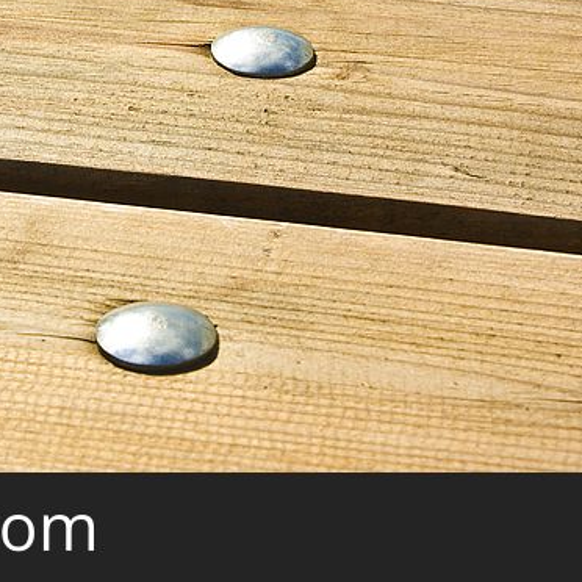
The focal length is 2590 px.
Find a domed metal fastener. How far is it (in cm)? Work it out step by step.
Pixel: (157, 338)
Edge pixels: (94, 334), (218, 341)
Span in the image = √((218 − 94)² + (341 − 334)²) = 124 px
Physical span ≈ 2.2 cm
Distance from the camera = focal length × physical span / span in the image = 2590 × 2.2 / 124 = 46.0 cm
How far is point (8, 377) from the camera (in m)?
0.45
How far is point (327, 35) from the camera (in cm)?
54.2
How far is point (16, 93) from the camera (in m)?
0.52
